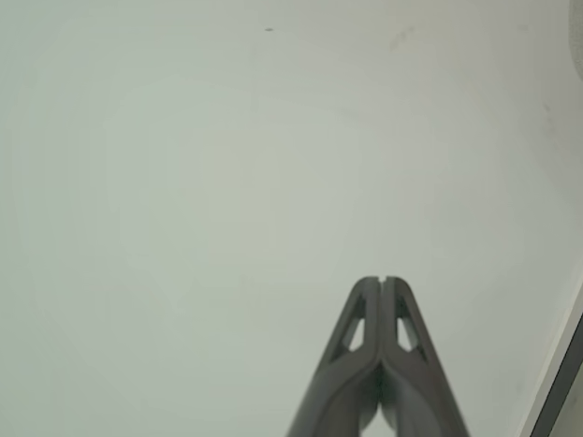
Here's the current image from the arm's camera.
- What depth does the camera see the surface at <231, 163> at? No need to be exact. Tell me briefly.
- Depth: 66 cm.
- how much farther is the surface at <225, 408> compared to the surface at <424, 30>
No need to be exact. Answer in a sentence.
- It's 26 cm farther away.
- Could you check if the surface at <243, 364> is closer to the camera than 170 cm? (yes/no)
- Yes.
